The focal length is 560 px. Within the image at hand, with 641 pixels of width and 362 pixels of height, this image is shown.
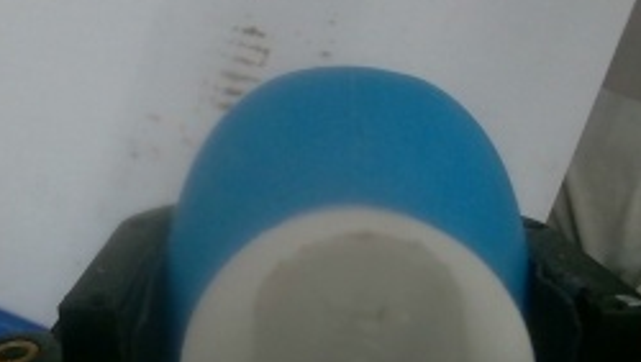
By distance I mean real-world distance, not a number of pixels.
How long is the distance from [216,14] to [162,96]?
0.233ft

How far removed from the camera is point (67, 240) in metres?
0.41

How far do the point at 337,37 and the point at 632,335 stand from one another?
0.35 metres

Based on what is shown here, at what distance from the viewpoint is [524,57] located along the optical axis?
39.7cm

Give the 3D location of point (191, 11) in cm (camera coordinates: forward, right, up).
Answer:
(40.4, -9.5, 12.3)

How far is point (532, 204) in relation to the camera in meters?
0.40

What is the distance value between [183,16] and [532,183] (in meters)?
0.27

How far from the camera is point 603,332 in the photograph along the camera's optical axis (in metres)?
0.07

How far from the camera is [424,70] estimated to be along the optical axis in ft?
1.31

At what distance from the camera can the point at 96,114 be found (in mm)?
408

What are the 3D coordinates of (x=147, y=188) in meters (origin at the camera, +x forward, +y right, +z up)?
(0.407, -0.130, -0.006)

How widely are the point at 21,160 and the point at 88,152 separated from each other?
0.179 ft

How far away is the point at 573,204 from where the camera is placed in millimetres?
532

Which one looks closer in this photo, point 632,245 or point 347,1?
point 347,1

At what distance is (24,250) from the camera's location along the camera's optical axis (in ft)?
1.35

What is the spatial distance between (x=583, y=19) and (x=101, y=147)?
1.152ft

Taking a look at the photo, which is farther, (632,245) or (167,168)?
(632,245)

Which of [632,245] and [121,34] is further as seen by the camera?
[632,245]

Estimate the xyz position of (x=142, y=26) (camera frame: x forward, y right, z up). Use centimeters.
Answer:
(40.6, -13.2, 11.3)

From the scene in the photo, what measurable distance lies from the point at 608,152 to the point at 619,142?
0.01 metres

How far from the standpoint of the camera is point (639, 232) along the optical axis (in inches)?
20.35
